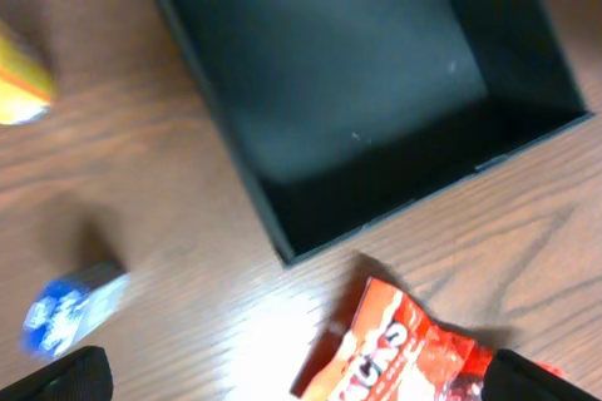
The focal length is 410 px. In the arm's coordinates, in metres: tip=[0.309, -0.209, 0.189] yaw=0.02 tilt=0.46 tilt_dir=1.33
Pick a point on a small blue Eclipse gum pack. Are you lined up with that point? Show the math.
Small blue Eclipse gum pack: pixel (78, 301)
Spot straight below the gripper: (257, 270)
Offset right in the picture: about -0.095 m
Offset up in the picture: about -0.006 m
Picture right, in the arm's axes = (cos(yaw), sin(yaw)) = (cos(0.02), sin(0.02)) = (1.000, 0.020)
Picture up, in the arm's axes = (-sin(yaw), cos(yaw)) = (-0.020, 1.000)
Move = offset right * picture right + offset up * picture up = -0.095 * (1.000, 0.020) + (-0.006) * (-0.020, 1.000) = (-0.095, -0.008) m
New position = tip + move = (0.309, -0.209) + (-0.095, -0.008) = (0.214, -0.217) m
Length of the move = sqrt((-0.095)^2 + (-0.008)^2) = 0.095 m
Lined up (within 0.02 m)? 0.095 >= 0.02, so no
